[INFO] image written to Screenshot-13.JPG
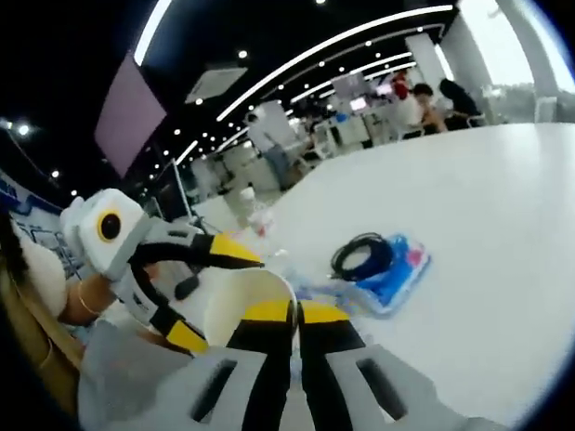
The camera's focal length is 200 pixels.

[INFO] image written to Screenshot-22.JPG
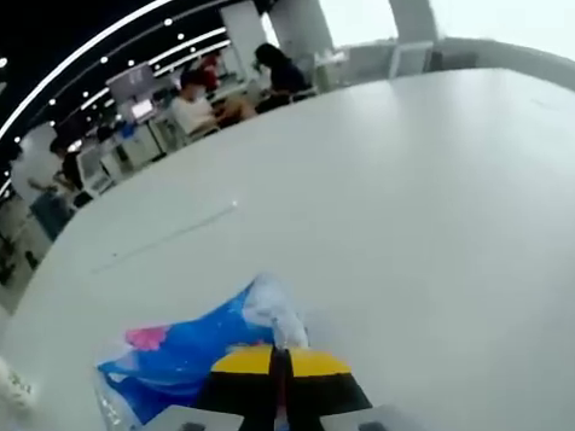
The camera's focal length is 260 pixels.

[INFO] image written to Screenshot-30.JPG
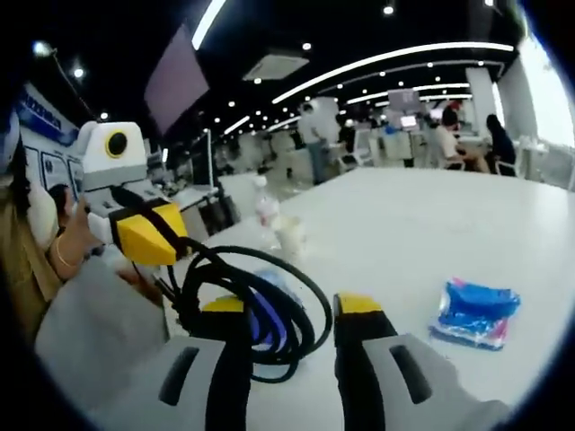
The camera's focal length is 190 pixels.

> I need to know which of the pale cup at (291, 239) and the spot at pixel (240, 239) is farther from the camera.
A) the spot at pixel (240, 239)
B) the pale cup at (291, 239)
A
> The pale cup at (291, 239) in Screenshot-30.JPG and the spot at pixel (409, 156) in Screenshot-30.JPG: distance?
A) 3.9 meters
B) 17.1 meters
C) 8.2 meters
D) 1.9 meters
A
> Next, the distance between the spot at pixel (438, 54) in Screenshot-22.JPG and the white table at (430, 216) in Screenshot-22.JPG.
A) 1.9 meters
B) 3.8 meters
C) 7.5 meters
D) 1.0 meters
A
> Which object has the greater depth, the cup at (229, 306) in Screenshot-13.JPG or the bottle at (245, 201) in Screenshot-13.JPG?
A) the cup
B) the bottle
B
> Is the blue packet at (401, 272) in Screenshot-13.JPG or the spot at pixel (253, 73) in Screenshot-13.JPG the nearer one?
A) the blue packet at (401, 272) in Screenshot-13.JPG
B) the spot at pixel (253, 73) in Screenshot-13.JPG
A
